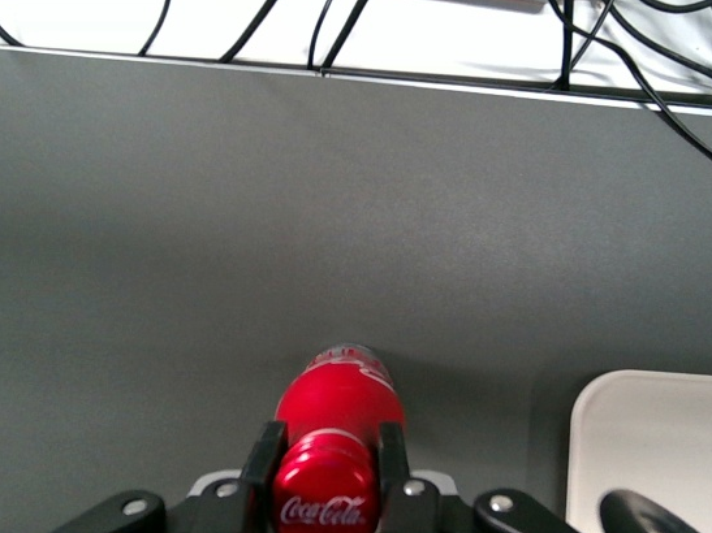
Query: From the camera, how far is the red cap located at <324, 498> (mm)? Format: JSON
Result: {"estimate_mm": 119}
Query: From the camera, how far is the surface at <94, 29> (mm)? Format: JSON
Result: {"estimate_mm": 323}
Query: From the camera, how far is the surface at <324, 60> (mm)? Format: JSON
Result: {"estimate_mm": 324}
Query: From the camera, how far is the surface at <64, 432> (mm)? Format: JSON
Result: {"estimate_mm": 293}
